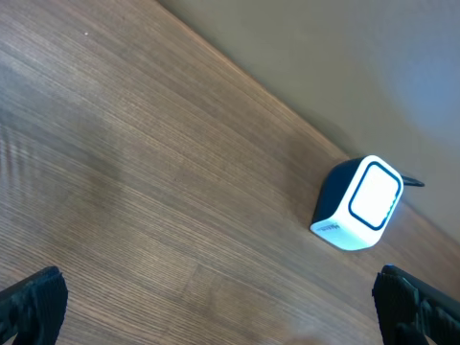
Question: Could you work out how far sideways the hand must move to line up with the white-faced box at (x=360, y=193)?
Answer: Right 19.1 cm

Question: What's the along-axis gap between the gripper tips and the white-faced box at (x=360, y=193)?
Answer: Roughly 30.0 cm

